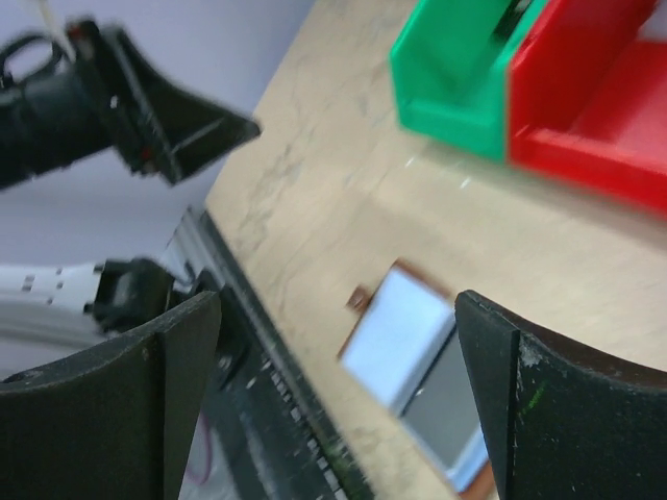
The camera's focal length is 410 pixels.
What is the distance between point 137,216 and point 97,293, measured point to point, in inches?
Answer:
12.7
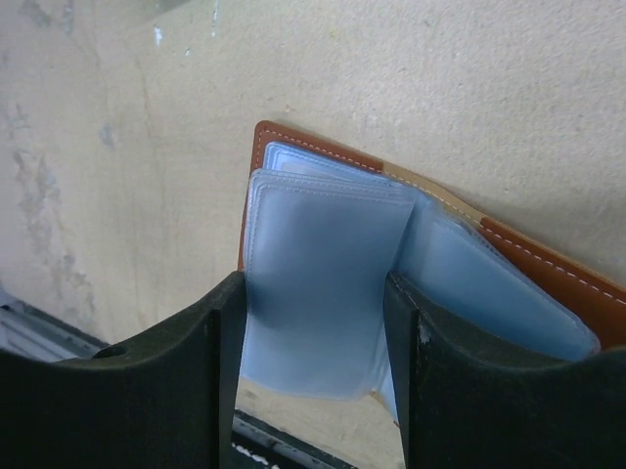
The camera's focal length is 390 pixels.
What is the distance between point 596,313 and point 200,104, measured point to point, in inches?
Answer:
7.1
